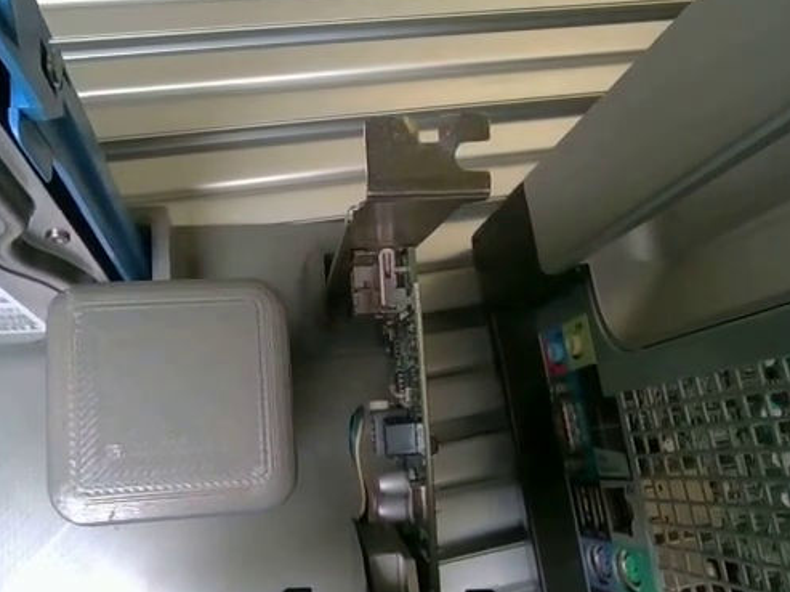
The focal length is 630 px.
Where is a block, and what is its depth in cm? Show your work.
Position in the image: (169, 405)
Edge pixels: (47, 408), (292, 393)
Apparent size = √((292 - 47)² + (408 - 393)²) = 245 px
Physical size ≈ 2.8 cm
Distance from the camera = focal length · physical size / apparent size = 630 · 2.8 / 245 = 7.2 cm
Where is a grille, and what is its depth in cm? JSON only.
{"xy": [747, 509], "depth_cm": 13.7}
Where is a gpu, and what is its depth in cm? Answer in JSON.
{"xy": [415, 381], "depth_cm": 13.3}
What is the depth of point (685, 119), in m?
0.119
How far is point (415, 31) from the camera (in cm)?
25.2
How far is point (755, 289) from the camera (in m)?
0.124
